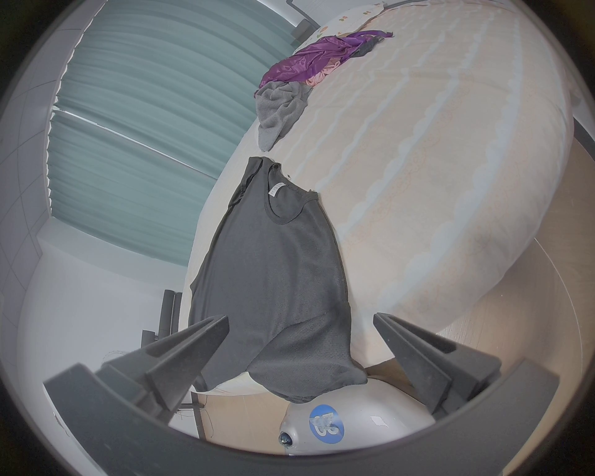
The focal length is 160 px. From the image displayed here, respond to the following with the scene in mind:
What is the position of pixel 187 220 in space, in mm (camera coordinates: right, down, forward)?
(-1391, -221, 1782)

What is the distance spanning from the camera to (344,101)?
228 millimetres

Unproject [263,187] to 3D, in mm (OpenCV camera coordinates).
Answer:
(-75, -111, 343)

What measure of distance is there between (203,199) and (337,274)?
1.951 meters

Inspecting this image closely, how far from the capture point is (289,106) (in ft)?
1.082

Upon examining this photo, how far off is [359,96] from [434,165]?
0.657 feet

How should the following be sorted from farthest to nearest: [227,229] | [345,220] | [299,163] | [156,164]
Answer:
1. [156,164]
2. [227,229]
3. [299,163]
4. [345,220]

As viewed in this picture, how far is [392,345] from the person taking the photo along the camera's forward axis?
6.5cm

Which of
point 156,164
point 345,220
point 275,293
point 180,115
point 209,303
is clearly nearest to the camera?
point 345,220

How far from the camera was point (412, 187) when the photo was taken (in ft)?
0.376

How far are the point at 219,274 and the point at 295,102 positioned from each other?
1.584 feet

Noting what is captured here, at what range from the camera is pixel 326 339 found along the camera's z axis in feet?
0.404

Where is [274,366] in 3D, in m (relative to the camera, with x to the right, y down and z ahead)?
(-0.025, 0.140, 0.146)

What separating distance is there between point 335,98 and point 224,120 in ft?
4.723

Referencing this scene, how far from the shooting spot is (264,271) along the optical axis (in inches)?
9.24

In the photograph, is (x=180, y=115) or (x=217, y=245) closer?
(x=217, y=245)

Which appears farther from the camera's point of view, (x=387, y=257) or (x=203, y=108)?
(x=203, y=108)

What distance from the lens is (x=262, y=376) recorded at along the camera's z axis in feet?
0.518

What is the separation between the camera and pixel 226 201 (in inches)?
23.84

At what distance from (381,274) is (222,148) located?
1.736 metres

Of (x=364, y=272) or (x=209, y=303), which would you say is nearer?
(x=364, y=272)

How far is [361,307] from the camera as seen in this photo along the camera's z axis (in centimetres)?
12.0

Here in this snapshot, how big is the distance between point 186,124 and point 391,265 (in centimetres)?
180.8
